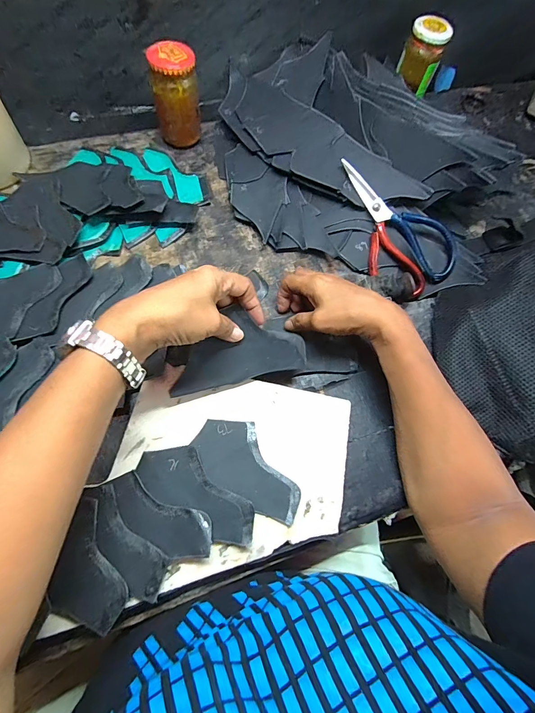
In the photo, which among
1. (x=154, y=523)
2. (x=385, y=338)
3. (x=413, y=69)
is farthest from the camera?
(x=413, y=69)

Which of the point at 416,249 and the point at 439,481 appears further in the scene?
the point at 416,249

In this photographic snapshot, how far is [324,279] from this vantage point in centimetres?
35.7

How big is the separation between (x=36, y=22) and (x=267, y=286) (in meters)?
0.429

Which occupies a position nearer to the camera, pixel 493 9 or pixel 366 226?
pixel 366 226

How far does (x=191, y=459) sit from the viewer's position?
31.2 centimetres

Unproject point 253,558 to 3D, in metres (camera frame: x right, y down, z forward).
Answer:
(-0.012, 0.179, 0.296)

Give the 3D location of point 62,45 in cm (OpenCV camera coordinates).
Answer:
(-27.0, -41.0, 44.1)

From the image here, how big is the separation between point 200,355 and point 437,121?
44.7 centimetres

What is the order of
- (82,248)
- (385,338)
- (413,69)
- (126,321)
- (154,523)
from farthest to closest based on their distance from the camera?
1. (413,69)
2. (82,248)
3. (385,338)
4. (154,523)
5. (126,321)

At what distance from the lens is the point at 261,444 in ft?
1.097

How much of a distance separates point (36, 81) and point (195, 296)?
47.0cm

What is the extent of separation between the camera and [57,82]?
1.560 ft

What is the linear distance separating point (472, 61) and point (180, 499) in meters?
0.914

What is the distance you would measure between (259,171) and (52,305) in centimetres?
32.5

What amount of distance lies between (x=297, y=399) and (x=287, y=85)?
0.479 meters

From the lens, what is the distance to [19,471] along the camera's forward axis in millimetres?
175

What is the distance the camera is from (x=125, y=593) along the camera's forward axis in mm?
269

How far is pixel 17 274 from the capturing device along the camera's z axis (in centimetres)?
39.1

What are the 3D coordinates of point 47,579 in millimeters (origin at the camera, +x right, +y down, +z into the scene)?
(-129, 130, 195)

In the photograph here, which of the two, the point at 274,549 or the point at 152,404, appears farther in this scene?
the point at 152,404

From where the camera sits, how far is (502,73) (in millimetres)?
673

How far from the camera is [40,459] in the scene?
0.182 m
